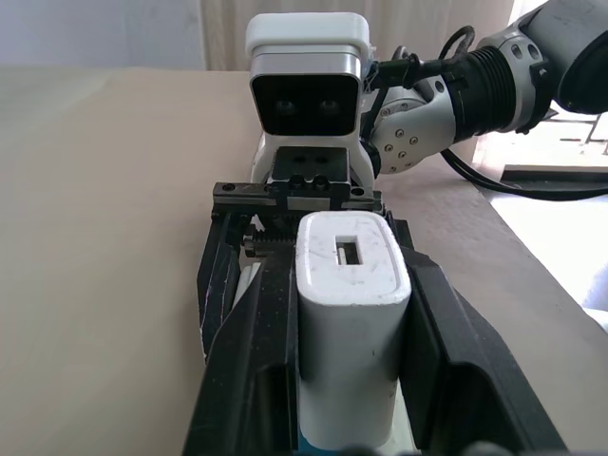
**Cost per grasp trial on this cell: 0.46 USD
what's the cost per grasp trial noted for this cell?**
The noted cost is 0.46 USD per grasp trial.

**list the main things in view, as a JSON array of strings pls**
["white block with a slot in its end", "black gripper fingers", "robot arm", "black cables", "flat beige surface"]

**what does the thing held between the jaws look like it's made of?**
hard plastic

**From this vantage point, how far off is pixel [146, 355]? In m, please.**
I'd say 0.17 m.

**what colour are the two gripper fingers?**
The gripper fingers are black.

